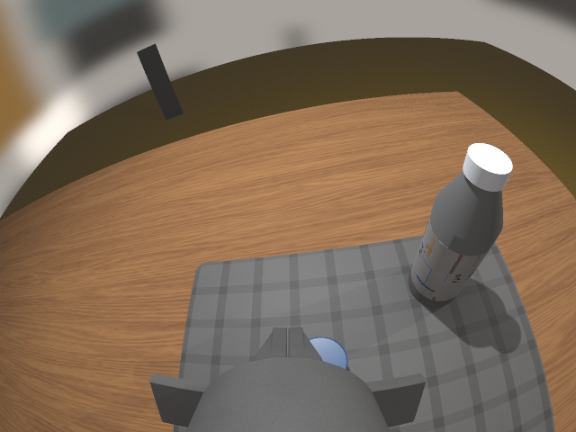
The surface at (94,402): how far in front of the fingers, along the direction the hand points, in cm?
about 3.3 centimetres

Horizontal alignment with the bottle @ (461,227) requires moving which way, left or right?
right

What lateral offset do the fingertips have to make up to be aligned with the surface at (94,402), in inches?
left by 8.6 inches

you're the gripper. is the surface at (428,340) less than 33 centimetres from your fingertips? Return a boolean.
true

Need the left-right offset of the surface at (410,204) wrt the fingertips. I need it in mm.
right by 151 millimetres

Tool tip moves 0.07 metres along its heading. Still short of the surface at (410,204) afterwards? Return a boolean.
true

